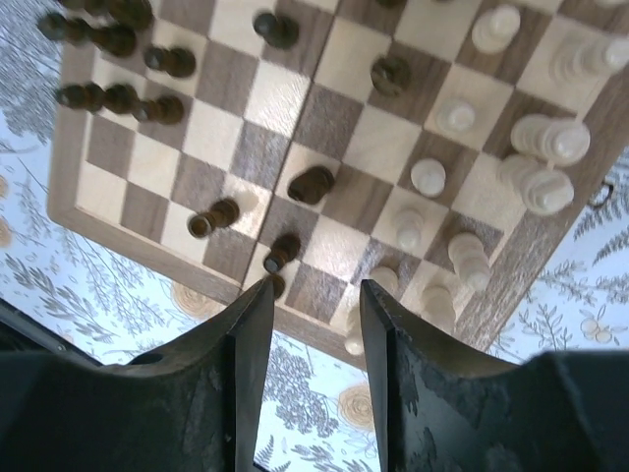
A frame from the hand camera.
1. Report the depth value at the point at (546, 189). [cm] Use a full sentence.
Relative to the camera, the point at (546, 189) sits at a depth of 14 centimetres.
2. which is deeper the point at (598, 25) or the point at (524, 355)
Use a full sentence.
Out of the point at (598, 25) and the point at (524, 355), the one further from the camera is the point at (524, 355).
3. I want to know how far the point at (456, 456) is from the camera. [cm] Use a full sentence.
Measured from the camera, the point at (456, 456) is 6 centimetres away.
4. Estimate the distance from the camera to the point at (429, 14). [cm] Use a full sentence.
Measured from the camera, the point at (429, 14) is 17 centimetres away.
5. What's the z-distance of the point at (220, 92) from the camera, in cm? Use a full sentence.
Along the camera's viewing axis, the point at (220, 92) is 20 centimetres out.
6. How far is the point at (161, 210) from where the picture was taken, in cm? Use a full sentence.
The photo places the point at (161, 210) at a depth of 23 centimetres.
